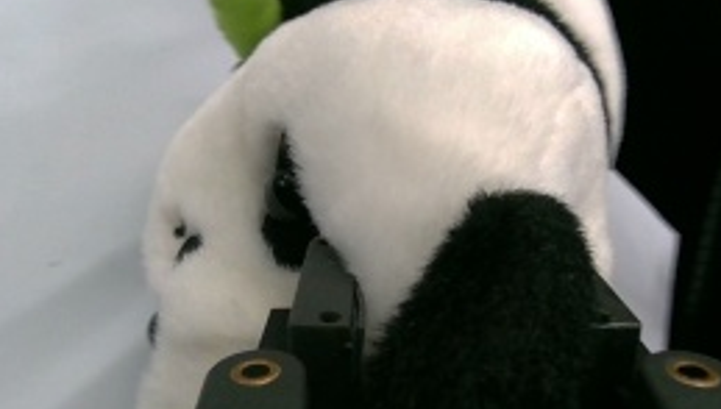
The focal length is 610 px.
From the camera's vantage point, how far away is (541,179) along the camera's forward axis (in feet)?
0.29

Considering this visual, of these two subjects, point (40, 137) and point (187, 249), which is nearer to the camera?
point (187, 249)

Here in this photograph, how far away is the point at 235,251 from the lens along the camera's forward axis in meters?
0.12

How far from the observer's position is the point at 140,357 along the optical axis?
0.19 m

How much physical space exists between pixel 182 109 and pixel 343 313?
0.21m

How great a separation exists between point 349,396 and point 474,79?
0.202 ft

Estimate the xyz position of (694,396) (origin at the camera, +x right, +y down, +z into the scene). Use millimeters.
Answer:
(37, 21, 65)

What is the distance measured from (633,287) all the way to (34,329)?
1.266 ft

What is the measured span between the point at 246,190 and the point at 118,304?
108 millimetres

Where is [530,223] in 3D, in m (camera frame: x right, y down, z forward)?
(0.023, 0.003, 0.080)

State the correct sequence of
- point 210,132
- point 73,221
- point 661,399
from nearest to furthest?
1. point 661,399
2. point 210,132
3. point 73,221

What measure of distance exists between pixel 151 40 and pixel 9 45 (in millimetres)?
64

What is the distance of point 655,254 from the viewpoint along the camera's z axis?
0.49m

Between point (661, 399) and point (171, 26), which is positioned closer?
point (661, 399)

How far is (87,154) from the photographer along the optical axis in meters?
0.23

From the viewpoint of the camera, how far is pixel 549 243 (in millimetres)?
79

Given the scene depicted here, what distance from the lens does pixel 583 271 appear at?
3.12 inches

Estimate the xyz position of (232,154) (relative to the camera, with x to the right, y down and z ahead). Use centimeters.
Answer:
(-2.3, -0.9, 11.2)

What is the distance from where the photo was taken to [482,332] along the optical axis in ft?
0.24

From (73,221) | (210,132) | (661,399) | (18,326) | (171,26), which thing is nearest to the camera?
(661,399)

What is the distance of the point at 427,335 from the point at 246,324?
53 mm

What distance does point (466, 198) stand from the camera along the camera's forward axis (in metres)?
0.09

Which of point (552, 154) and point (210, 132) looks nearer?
point (552, 154)
